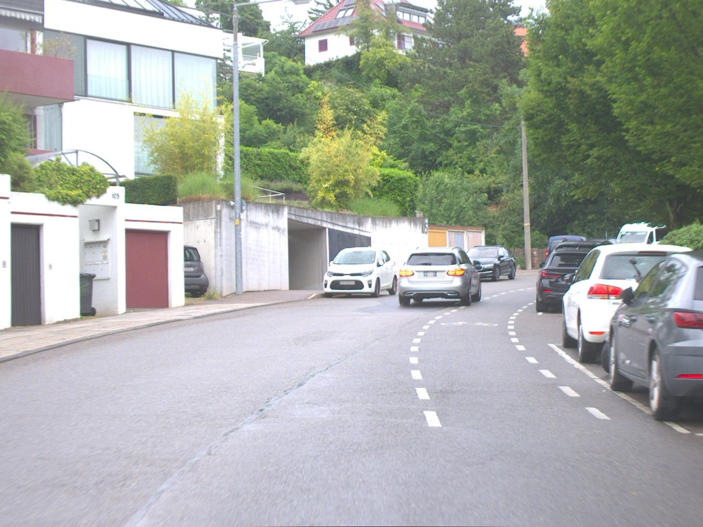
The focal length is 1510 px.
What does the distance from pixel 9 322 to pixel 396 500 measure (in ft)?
64.8

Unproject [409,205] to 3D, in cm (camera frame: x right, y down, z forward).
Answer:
(259, -256, 6716)

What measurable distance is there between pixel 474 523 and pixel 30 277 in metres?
24.1

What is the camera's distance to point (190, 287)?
40020 mm

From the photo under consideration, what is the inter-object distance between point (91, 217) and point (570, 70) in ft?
37.7

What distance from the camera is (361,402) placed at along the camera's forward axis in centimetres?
1399

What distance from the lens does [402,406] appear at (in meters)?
13.7

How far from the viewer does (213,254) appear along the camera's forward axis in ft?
145

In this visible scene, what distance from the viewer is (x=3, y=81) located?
1616 inches

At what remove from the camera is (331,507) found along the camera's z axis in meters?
8.64

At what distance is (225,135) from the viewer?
4823 cm

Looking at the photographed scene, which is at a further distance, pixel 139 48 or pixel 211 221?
pixel 139 48

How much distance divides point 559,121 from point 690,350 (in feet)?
100

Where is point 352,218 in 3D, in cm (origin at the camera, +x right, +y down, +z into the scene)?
(4, -167, 5664)

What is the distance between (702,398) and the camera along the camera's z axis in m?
11.9

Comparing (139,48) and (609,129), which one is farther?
(139,48)

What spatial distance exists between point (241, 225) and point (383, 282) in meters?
4.48

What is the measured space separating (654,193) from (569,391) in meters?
26.9

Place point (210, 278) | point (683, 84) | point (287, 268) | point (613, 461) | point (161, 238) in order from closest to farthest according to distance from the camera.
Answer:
point (613, 461), point (683, 84), point (161, 238), point (210, 278), point (287, 268)

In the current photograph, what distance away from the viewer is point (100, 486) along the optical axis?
9.29 m

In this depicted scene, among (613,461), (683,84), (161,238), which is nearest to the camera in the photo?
(613,461)

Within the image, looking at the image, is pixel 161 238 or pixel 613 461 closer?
pixel 613 461

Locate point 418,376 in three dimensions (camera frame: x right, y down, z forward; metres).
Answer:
(0.74, 1.24, 16.68)
